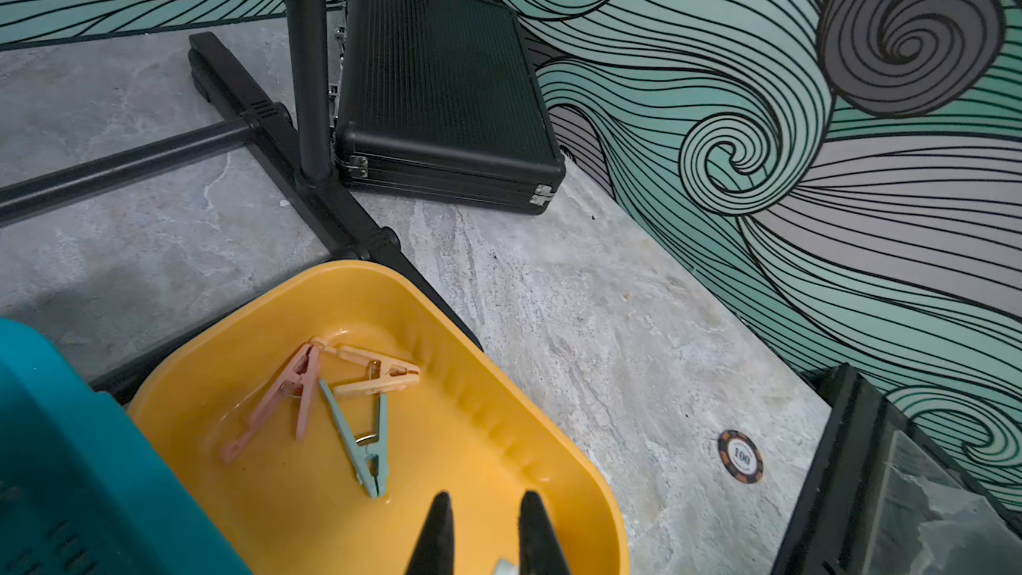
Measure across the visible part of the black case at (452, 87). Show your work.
Actual size ≈ 19.8 cm
Edge pixels: (342, 71), (543, 101)
Apparent size = √((543 − 342)² + (101 − 71)²) = 203 px
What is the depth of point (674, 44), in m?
0.425
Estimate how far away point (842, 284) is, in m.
0.413
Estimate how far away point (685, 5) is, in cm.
40.2
